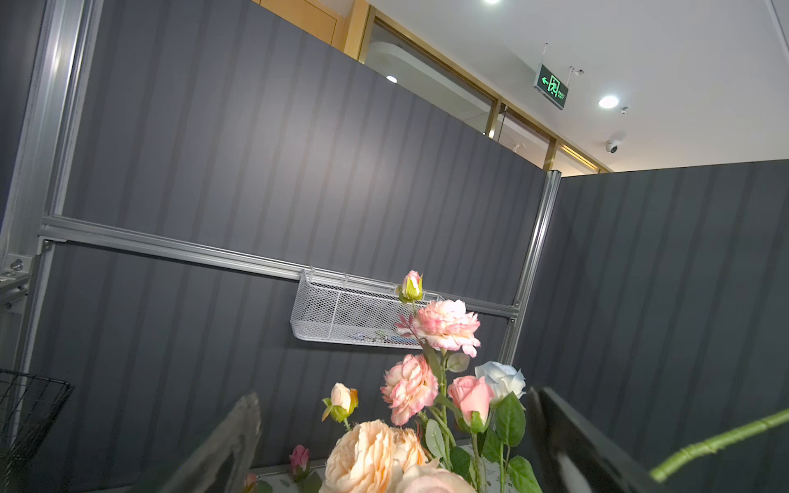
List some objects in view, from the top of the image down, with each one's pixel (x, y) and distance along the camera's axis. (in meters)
1. green exit sign: [551, 87], 1.919 m
2. pink flower: [411, 290], 0.323 m
3. white metal mesh basket: [320, 312], 0.605 m
4. pink flower: [446, 325], 0.286 m
5. pink flower: [411, 385], 0.290 m
6. pink flower: [470, 394], 0.329 m
7. peach flower: [409, 452], 0.257 m
8. pink flower: [299, 459], 0.658 m
9. peach flower: [361, 461], 0.220 m

